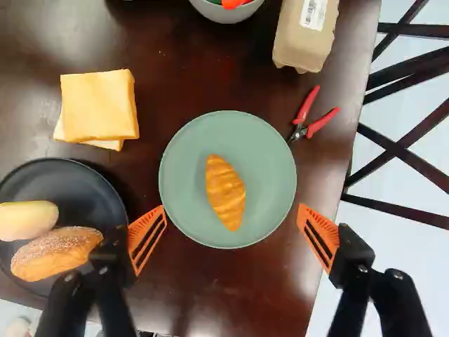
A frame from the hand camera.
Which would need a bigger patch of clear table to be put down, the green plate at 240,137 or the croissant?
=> the green plate
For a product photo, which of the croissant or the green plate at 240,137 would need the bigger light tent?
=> the green plate
